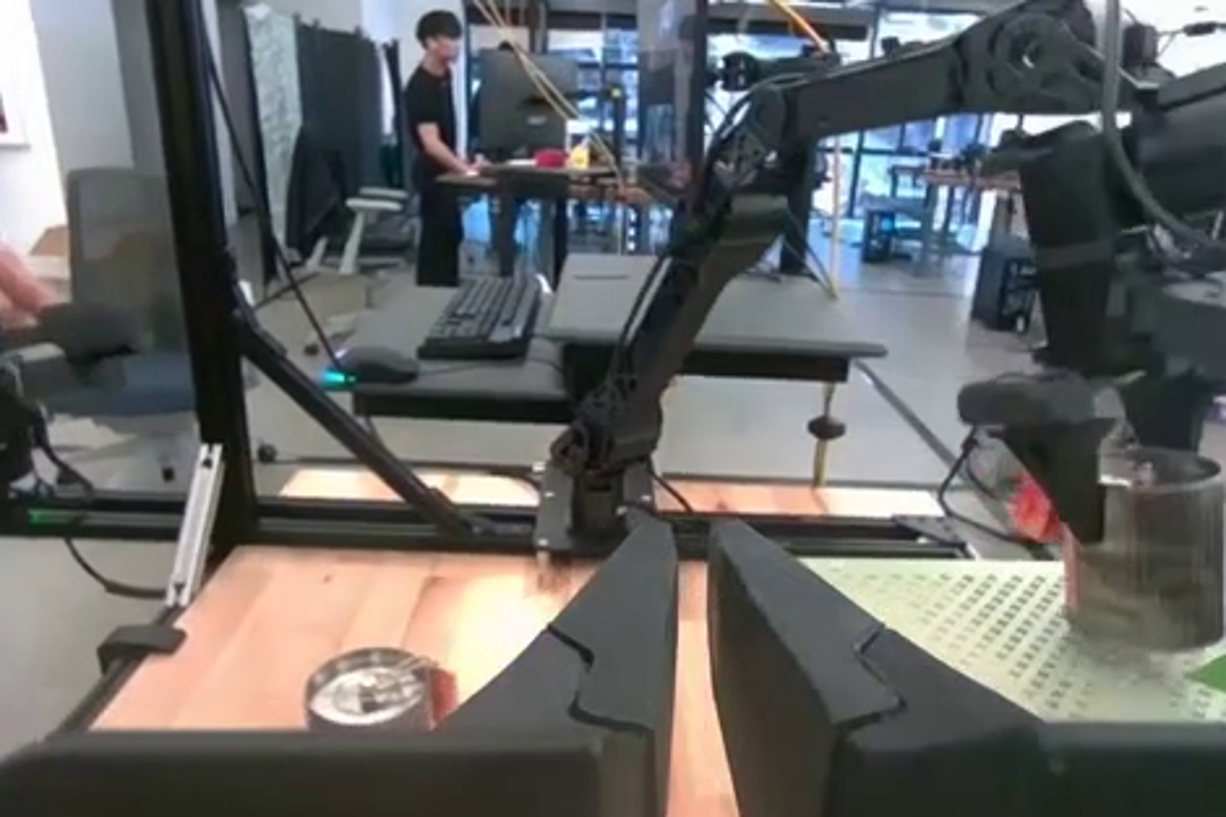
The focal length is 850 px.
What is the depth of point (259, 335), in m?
0.769
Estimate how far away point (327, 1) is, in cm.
468.6
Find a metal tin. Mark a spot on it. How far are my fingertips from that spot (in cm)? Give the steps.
Where the fingertips would meet: at (696, 561), depth ≈ 10.9 cm
Metal tin: at (369, 685), depth ≈ 51.6 cm
Ahead = object depth - fingertip depth = 51.6 - 10.9 = 40.7 cm
Right of the fingertips ≈ -16.1 cm
Down from the fingertips ≈ 14.5 cm
Total distance = √(ahead² + right² + down²) = √(40.7² + (-16.1)² + 14.5²) = 46.1 cm
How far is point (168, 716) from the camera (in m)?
0.604
